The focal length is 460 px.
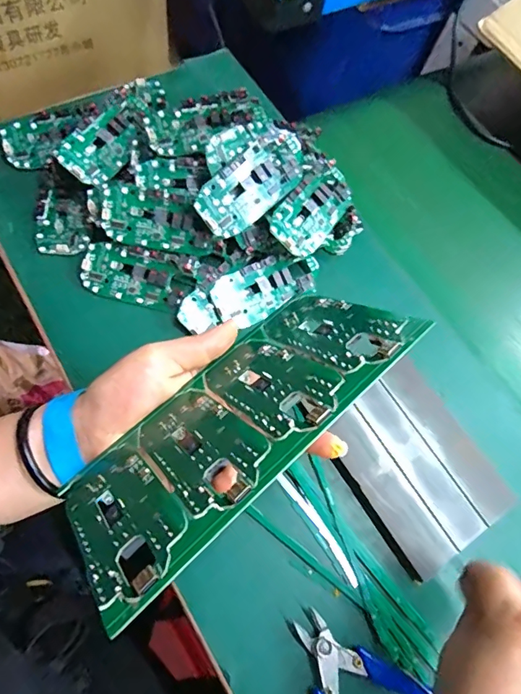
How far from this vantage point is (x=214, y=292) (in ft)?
1.222

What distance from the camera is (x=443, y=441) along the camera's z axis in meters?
0.352

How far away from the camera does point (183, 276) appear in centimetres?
37.9

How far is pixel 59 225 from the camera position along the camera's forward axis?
0.388 metres

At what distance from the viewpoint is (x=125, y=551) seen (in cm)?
20.1

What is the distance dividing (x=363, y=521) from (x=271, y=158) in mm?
285

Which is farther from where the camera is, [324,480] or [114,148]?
[114,148]

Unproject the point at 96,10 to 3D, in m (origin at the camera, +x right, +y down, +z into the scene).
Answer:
(-0.193, -0.396, 0.542)

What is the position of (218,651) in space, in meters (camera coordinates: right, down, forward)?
(-0.028, 0.200, 0.303)

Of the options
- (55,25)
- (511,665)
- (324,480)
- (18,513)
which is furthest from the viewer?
(55,25)

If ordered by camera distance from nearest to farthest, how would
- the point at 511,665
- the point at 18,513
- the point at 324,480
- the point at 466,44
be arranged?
the point at 511,665 → the point at 18,513 → the point at 324,480 → the point at 466,44

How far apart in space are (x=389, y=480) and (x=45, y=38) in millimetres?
599

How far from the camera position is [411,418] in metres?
0.355

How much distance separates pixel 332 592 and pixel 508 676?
0.395 ft

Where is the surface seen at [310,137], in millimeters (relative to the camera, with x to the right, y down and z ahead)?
(46, -193, 425)

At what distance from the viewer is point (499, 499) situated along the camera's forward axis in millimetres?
338

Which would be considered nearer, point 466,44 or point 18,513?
point 18,513

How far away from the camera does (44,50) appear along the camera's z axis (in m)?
0.540

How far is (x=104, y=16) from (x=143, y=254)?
14.94 inches

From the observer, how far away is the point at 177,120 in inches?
15.02

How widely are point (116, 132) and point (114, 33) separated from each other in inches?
10.95

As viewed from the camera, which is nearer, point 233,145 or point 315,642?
point 315,642

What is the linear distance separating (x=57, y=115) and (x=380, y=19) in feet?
1.607
